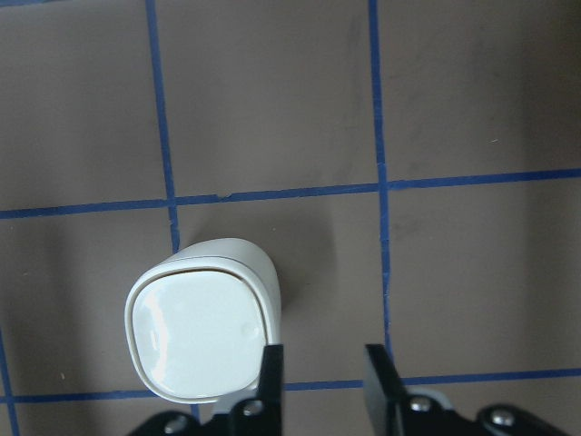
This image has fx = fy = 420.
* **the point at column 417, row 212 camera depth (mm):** 488
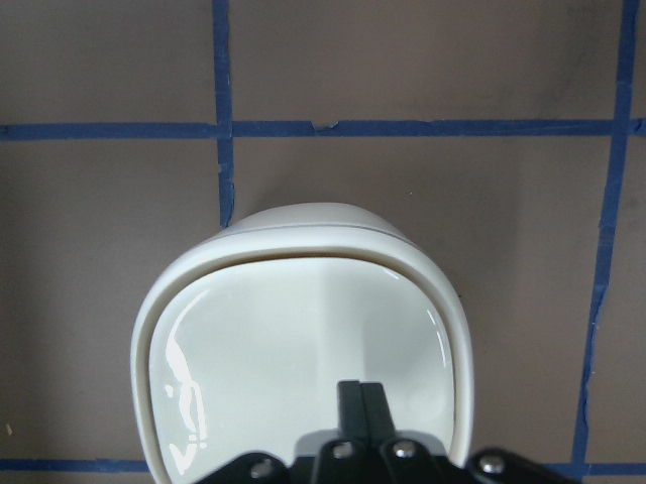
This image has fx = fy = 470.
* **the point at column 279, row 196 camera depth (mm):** 299
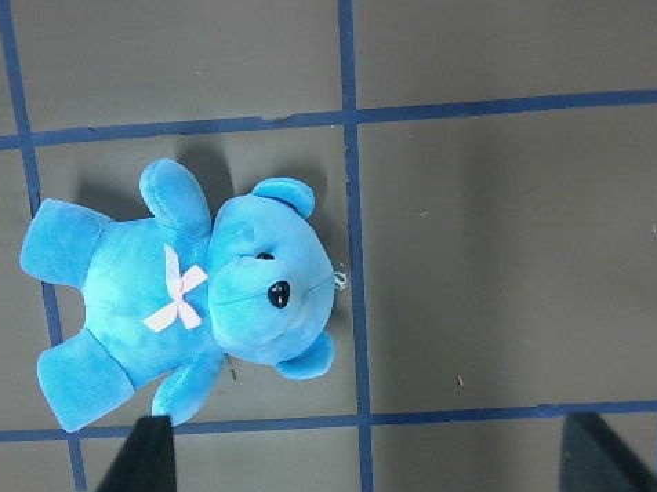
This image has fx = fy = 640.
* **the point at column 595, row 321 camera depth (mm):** 489
